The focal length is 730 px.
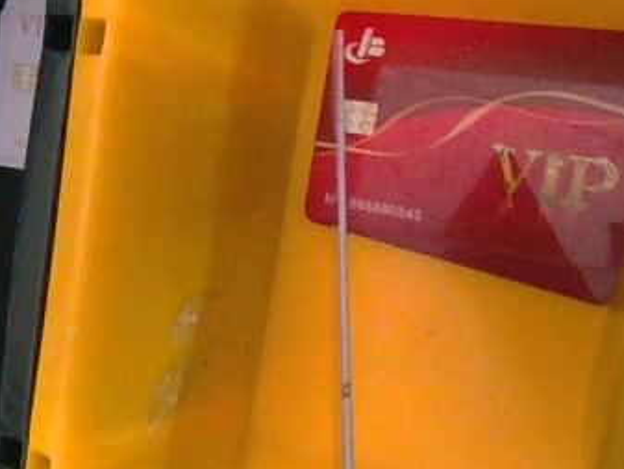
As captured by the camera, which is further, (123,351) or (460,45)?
(460,45)

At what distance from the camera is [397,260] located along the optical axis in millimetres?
196

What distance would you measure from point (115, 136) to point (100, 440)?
2.55 inches

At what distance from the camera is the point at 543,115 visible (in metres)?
0.174

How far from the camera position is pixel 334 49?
0.195 m

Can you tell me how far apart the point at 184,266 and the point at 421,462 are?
3.31 inches

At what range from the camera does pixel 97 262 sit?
148 mm

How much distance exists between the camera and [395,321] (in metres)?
0.196

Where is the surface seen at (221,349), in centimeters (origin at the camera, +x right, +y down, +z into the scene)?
(-2.4, 3.0, 18.9)

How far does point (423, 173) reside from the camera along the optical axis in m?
0.186

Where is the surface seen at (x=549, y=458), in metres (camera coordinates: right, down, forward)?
(0.060, 0.057, 0.178)

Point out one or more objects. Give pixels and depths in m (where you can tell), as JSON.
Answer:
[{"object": "thin card", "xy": [343, 316]}, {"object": "yellow bin", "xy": [147, 225], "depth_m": 0.156}, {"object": "dark red card", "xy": [499, 167], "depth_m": 0.178}]

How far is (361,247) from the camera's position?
0.200 metres

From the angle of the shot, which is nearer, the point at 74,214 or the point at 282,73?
the point at 74,214

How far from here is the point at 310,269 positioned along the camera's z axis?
206 millimetres

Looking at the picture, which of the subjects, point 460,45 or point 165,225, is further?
point 460,45

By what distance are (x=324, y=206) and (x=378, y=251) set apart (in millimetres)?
19

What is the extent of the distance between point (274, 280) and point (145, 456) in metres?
0.061
